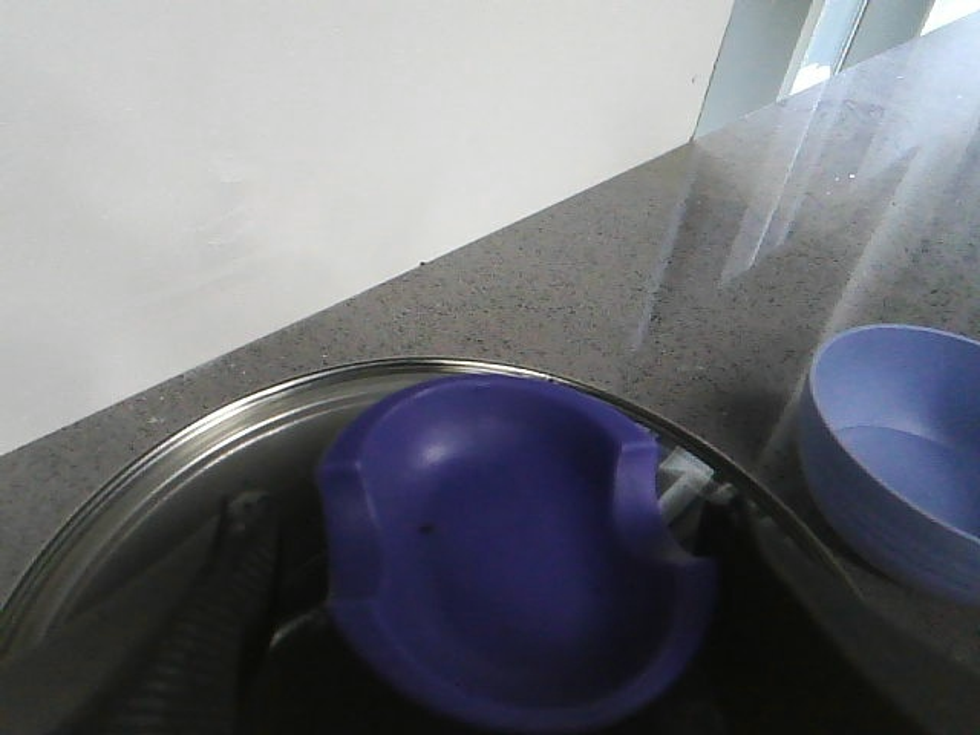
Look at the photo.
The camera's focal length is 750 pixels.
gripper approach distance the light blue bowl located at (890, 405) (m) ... 0.256
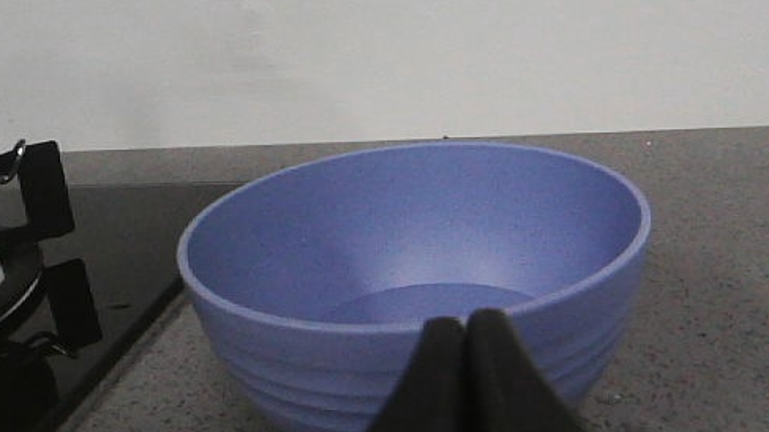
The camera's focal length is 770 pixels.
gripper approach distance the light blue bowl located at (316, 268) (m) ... 0.175
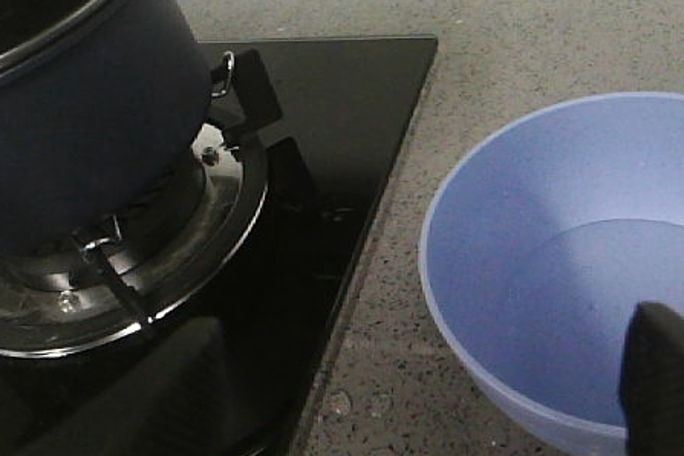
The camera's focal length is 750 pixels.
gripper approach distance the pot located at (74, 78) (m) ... 0.180
